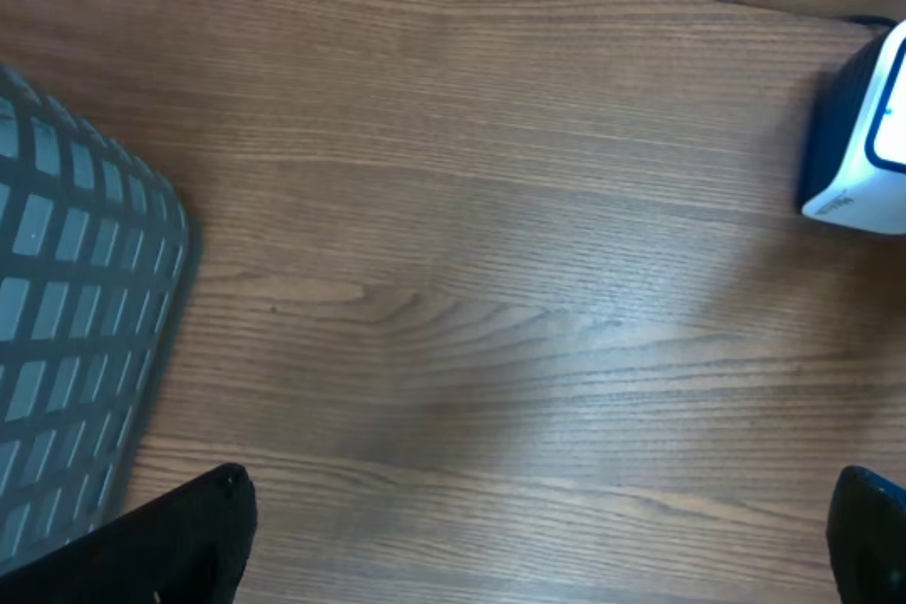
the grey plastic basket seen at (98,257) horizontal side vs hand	left
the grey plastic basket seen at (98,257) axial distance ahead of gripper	18 cm
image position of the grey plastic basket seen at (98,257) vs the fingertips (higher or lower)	higher
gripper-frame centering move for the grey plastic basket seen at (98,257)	22 cm left, 3 cm down
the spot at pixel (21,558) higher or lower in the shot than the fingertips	lower
